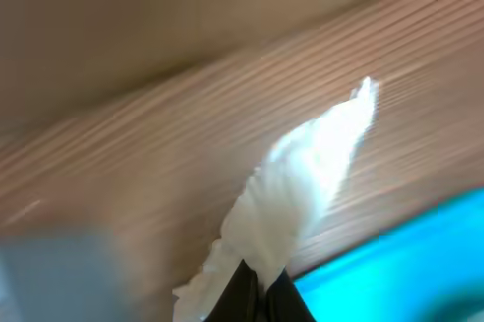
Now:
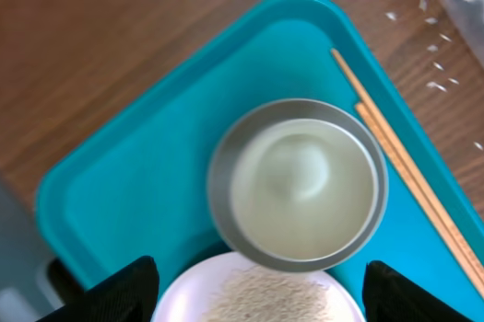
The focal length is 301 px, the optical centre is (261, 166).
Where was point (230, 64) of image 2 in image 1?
[433, 233]
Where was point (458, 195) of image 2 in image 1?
out of view
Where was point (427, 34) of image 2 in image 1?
out of view
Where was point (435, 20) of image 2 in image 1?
out of view
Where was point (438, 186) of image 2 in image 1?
out of view
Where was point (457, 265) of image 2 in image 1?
out of view
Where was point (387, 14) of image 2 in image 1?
out of view
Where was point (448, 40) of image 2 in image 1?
out of view
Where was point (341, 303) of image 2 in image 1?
out of view
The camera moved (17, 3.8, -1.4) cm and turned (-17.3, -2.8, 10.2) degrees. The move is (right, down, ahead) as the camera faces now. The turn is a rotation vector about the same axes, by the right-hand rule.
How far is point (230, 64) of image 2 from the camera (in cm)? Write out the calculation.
In image 1: (433, 233)
Lens distortion: small
Without the rotation = (433, 233) rotated by (17.3, 2.8, -10.2) degrees = (453, 109)
Disparity in x = 453 - 230 = 223 px
Pixels from centre = 453 - 261 = 192 px
Depth = (focal length * move right - pixels from centre * move ahead) / disparity = (301 * 17 - 192 * (-1.4)) / 223 = (5117 - (-268.8)) / 223 = 5385.8 / 223 = 24.2 cm
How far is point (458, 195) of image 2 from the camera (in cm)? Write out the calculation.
In image 1: out of view, so can't triangulate
Depth by eye ≈ 22.9 cm
